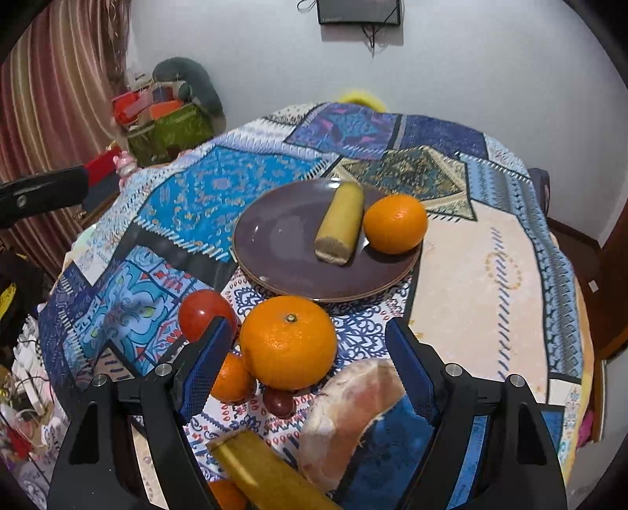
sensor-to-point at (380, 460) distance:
4.6 inches
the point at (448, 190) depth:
12.8 inches
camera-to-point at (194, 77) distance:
41.3 inches
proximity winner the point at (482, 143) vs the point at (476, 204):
The point at (476, 204)
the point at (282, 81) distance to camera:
43.0 inches
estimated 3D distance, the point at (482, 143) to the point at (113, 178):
48.5 inches
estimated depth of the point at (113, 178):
28.6 inches
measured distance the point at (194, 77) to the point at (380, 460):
67.8 inches
